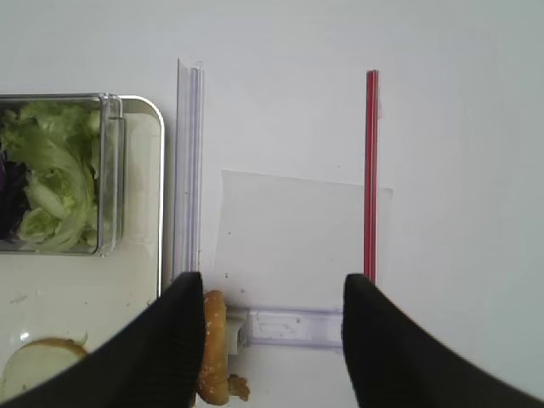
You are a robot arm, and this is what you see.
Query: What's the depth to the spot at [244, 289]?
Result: 38.3 cm
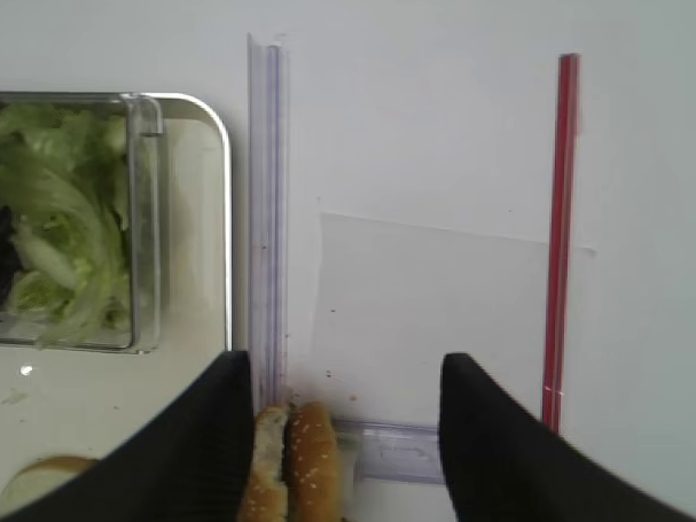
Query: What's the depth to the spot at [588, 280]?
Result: 32.1 cm
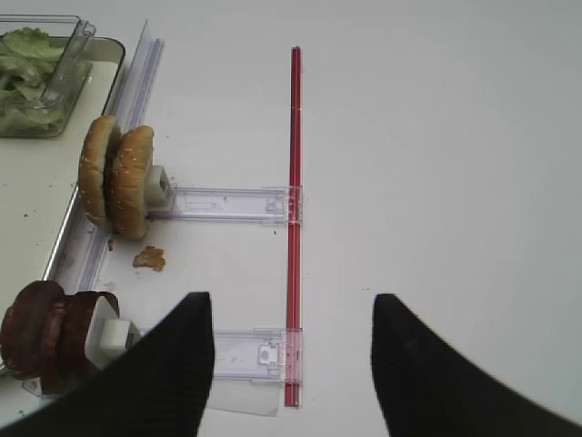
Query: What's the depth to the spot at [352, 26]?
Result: 56.7 cm
